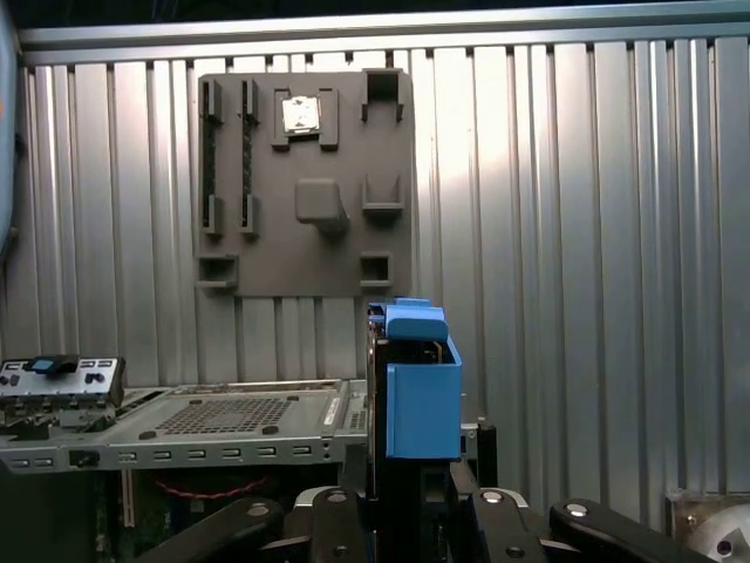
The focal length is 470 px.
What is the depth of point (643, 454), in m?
0.460
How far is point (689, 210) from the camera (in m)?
0.459
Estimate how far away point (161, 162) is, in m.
0.458
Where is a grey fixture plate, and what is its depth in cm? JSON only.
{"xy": [305, 189], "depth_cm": 31.2}
